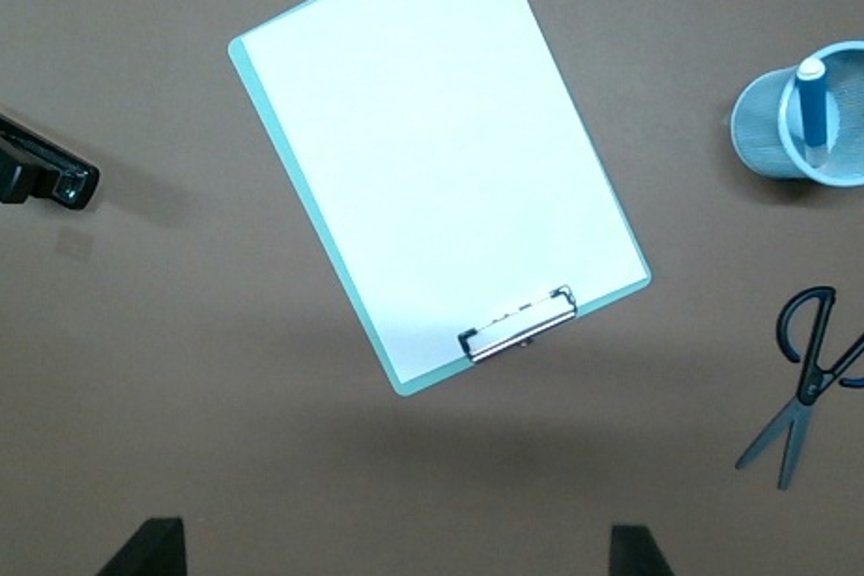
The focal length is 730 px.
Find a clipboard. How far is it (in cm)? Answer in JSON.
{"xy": [412, 98], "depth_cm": 55.5}
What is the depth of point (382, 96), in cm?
55.6
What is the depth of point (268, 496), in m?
0.60
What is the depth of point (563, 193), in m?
0.56
